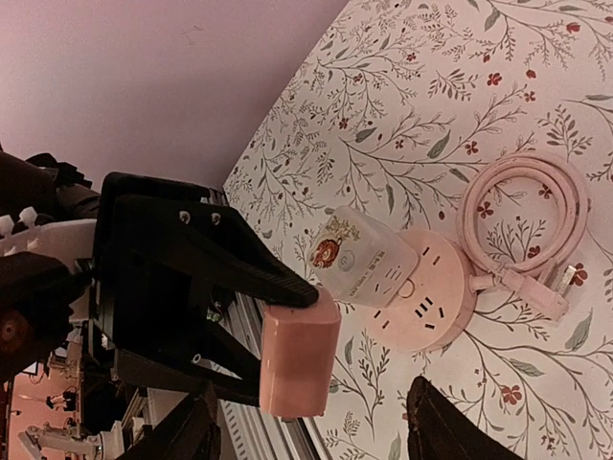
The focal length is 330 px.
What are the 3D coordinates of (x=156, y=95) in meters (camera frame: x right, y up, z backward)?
(-0.290, 0.254, -0.546)

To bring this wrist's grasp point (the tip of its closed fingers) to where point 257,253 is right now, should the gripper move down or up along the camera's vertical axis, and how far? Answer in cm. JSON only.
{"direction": "up", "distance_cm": 4.1}

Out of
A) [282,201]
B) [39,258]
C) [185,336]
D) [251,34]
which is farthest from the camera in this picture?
[251,34]

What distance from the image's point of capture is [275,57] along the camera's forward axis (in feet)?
1.918

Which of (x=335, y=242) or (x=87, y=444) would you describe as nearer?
(x=335, y=242)

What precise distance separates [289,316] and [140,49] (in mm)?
595

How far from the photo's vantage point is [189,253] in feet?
0.386

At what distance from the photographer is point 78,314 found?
0.424 ft

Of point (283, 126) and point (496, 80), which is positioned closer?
point (496, 80)

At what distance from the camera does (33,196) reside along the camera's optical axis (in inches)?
5.37

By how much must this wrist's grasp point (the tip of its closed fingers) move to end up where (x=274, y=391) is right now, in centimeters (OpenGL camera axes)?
(-1.3, -0.6, -1.4)

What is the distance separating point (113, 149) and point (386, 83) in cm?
53.5

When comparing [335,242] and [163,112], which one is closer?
[335,242]

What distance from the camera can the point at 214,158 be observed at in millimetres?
676

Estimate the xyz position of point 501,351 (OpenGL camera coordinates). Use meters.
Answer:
(0.142, -0.090, -0.199)

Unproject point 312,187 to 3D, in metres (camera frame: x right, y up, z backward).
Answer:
(0.007, 0.053, -0.429)

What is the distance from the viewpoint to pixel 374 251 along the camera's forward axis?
21.4 cm

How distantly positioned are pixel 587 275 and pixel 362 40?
1.444ft

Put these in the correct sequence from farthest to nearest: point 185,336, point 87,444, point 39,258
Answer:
point 87,444, point 185,336, point 39,258

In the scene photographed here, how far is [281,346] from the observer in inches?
4.11

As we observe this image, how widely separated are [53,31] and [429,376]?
29.22 inches

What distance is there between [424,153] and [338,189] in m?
0.118

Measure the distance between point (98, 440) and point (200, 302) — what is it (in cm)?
102.2

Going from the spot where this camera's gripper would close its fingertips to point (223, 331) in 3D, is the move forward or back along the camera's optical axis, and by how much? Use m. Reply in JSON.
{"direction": "forward", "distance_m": 0.078}

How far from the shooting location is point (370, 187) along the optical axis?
35.1cm

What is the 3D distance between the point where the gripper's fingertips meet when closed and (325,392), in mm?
20

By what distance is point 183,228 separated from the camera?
0.395ft
